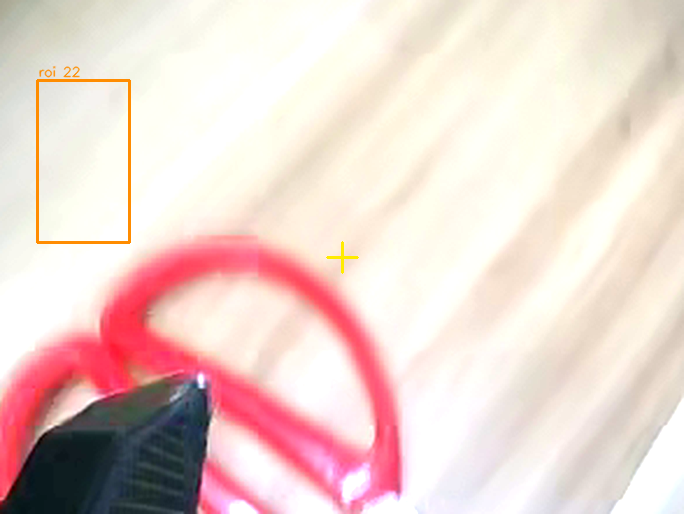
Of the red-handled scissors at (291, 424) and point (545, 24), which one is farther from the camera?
point (545, 24)
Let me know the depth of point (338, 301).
226 mm
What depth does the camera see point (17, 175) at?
250 mm
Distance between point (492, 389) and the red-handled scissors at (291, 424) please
48 mm
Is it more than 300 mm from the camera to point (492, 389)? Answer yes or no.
no
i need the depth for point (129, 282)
230 mm
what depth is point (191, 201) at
245 mm
